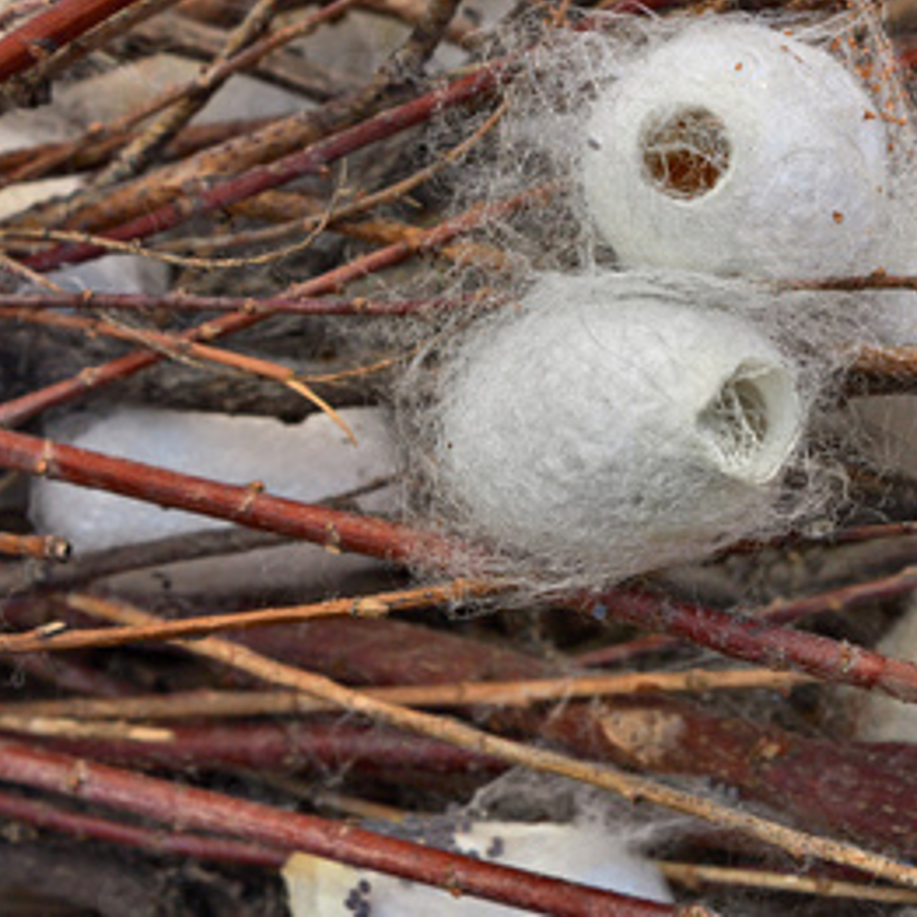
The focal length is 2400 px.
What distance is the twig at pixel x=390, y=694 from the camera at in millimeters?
~226 mm
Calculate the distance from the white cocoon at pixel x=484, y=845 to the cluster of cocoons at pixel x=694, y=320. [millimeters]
~60 mm
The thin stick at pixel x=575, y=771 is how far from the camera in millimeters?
~204 mm
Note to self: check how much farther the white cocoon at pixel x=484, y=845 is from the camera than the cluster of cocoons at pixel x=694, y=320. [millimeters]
~31 mm
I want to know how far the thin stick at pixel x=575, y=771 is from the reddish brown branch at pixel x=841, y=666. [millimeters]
~27 mm
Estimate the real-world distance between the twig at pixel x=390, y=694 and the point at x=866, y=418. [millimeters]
~54 mm
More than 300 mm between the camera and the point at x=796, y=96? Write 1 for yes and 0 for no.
0
